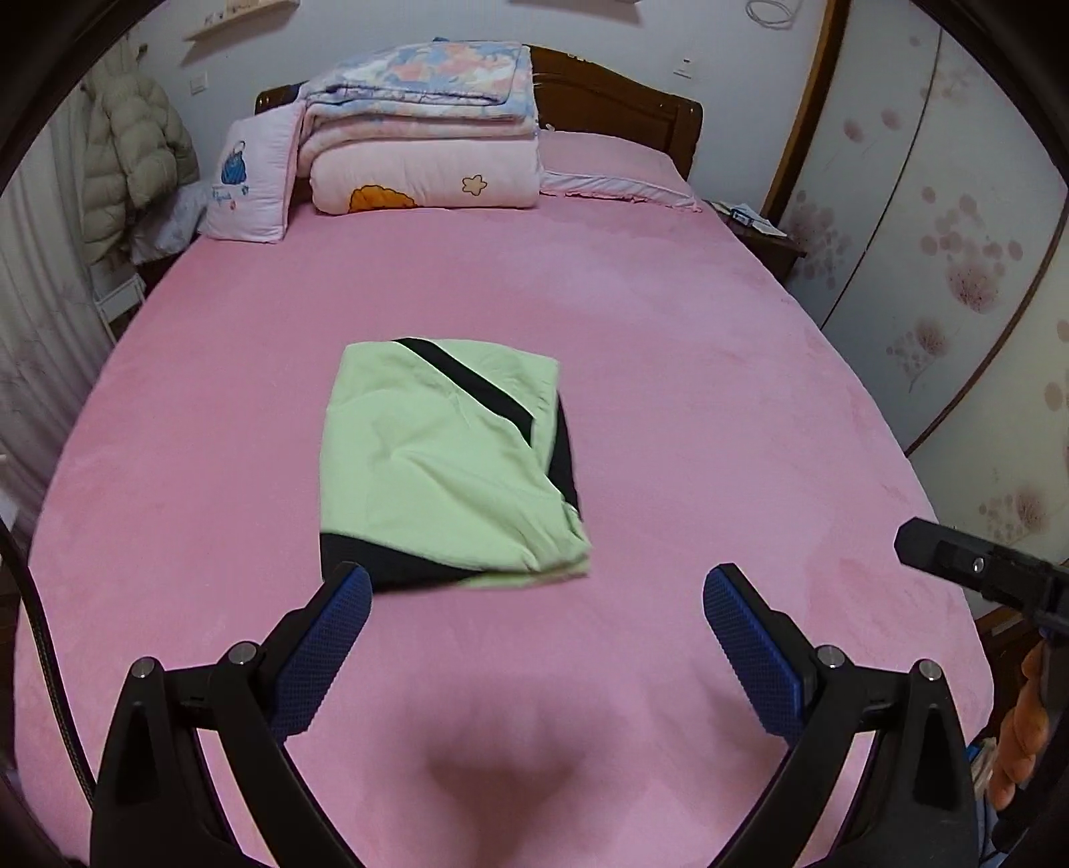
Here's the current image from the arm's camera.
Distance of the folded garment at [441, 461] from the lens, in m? I'd say 0.387 metres.
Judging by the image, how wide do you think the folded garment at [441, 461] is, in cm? Close to 25.7 centimetres.
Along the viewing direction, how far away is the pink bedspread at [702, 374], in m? The depth is 0.633 metres.
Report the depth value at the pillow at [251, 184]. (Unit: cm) Around 65.7 centimetres.
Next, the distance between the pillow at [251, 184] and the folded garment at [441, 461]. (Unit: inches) Estimated: 36.6 inches.
